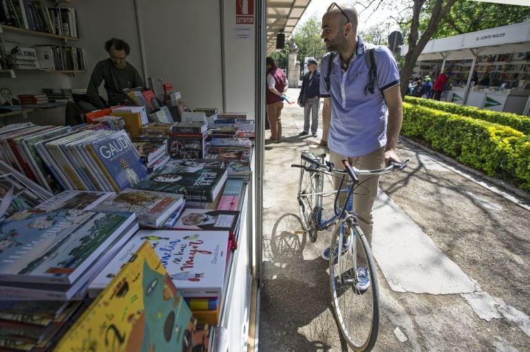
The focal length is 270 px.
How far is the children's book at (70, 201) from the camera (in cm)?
105.6
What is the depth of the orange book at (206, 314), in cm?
73.4
